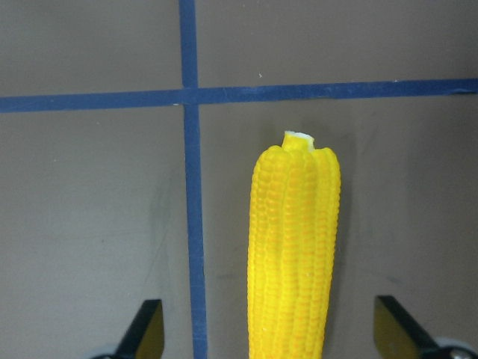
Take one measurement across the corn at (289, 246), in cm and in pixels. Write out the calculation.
True size ≈ 4.7 cm
Endpoints: (248, 243), (334, 250)
Size in the image = √((334 - 248)² + (250 - 243)²) = 86 px
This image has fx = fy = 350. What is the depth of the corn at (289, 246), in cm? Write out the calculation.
Distance = focal length × true size / size in the image = 350 × 4.7 / 86 = 19.1 cm
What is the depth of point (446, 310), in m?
0.23
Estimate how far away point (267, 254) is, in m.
0.18
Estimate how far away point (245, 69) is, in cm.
21.6
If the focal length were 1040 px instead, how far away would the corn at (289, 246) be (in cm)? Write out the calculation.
Distance = focal length × true size / size in the image = 1040 × 4.7 / 86 = 56.8 cm
